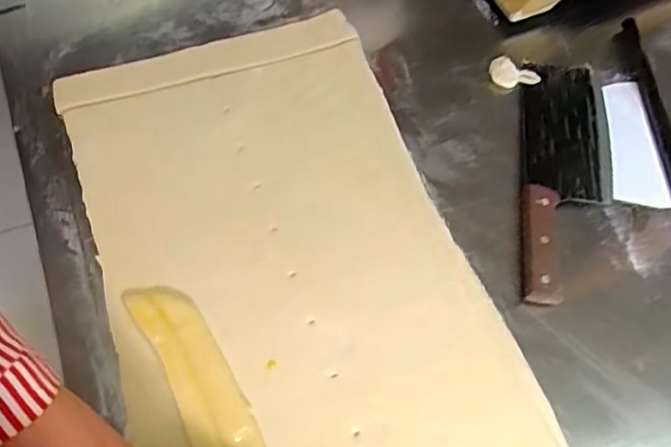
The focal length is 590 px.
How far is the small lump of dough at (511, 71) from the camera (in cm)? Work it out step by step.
Edges: (492, 60), (538, 84)
Physical span ≈ 5.6 cm
Apparent span = sqrt((538 - 492)^2 + (84 - 60)^2) = 52 px
Distance from the camera = focal length * physical span / apparent span = 590 * 5.6 / 52 = 63.5 cm
